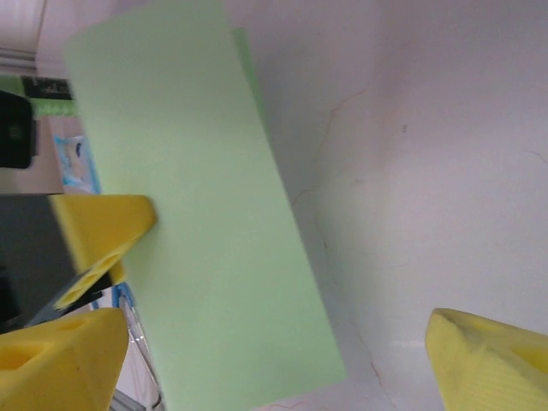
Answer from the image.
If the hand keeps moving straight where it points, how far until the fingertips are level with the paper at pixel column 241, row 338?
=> 3.9 centimeters from the fingertips.
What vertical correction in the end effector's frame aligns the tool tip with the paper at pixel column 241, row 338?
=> Go 4.9 centimeters down.
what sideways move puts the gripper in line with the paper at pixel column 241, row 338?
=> Maybe 1.6 centimeters to the left.
